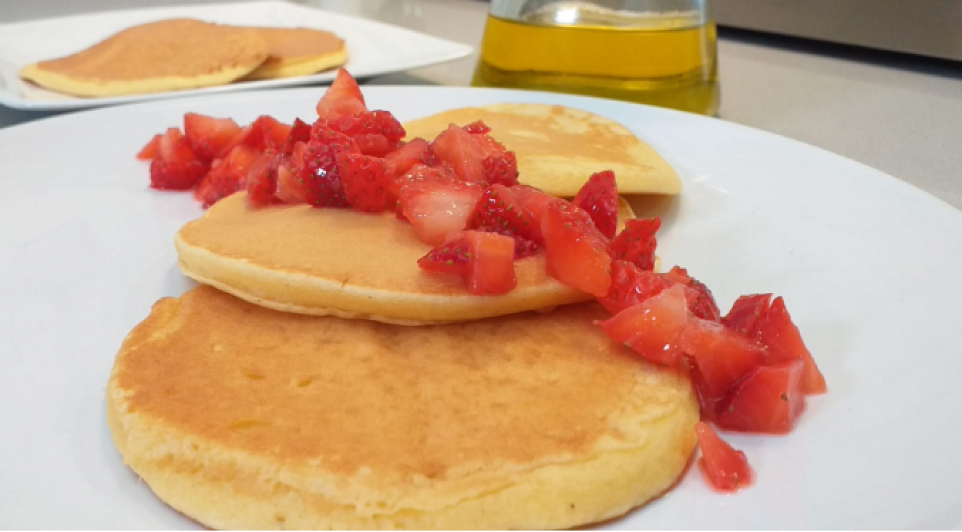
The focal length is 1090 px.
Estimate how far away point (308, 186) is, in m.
0.252
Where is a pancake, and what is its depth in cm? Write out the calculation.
Pixel: (391, 421)
Endpoints: (107, 406), (694, 435)
Size in the image = sqrt((694 - 107)^2 + (435 - 406)^2) = 588 px
Physical size ≈ 10.5 cm
Depth = focal length * physical size / size in the image = 1090 * 10.5 / 588 = 19.5 cm
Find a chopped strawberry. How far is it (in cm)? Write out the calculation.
Pixel: (476, 261)
Endpoints: (421, 257), (514, 268)
Size in the image = sqrt((514 - 421)^2 + (268 - 257)^2) = 94 px
Physical size ≈ 1.8 cm
Depth = focal length * physical size / size in the image = 1090 * 1.8 / 94 = 20.9 cm
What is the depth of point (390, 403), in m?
0.199
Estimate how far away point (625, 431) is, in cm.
19.3
